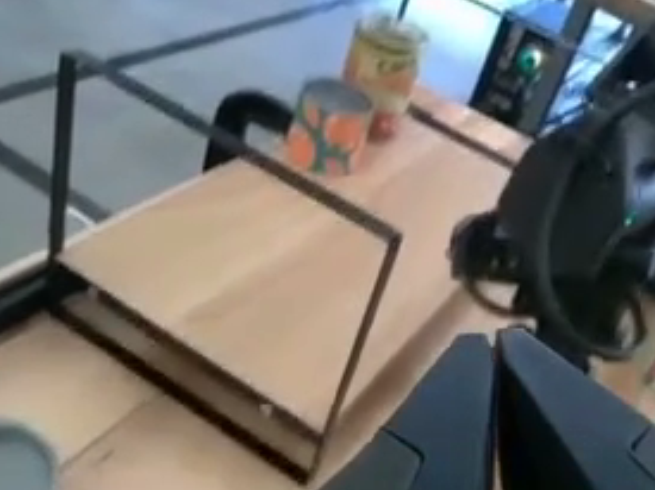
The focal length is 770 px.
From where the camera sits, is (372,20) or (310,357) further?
(372,20)

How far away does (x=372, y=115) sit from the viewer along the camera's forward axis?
2.250 feet

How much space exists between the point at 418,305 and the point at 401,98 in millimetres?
229

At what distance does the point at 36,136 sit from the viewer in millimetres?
2216

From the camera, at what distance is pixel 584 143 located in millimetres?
347

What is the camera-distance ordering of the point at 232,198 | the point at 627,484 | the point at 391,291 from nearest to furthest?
the point at 627,484 < the point at 391,291 < the point at 232,198

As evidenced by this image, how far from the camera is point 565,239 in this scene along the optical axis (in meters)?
0.363

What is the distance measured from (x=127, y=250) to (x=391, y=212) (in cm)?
21.4

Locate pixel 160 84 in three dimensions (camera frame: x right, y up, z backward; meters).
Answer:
(-0.543, 0.536, -2.640)

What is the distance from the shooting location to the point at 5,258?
70.82 inches

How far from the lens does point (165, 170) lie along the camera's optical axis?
88.25 inches

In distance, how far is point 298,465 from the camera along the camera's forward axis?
0.458m

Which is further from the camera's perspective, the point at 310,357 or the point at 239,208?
the point at 239,208

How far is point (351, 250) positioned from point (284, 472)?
0.577ft

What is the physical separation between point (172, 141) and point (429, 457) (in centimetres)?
236.7

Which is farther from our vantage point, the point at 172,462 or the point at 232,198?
the point at 232,198

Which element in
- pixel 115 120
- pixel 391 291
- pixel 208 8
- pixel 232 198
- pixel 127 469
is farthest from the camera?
pixel 208 8

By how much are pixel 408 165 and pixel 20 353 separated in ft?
1.187

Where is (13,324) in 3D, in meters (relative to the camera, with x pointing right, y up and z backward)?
(-0.188, -0.048, -0.494)

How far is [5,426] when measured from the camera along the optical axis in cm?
37.1

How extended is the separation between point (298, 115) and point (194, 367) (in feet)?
0.755

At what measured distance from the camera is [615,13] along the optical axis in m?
1.810

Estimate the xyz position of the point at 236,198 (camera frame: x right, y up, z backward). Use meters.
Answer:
(-0.065, 0.035, -0.587)
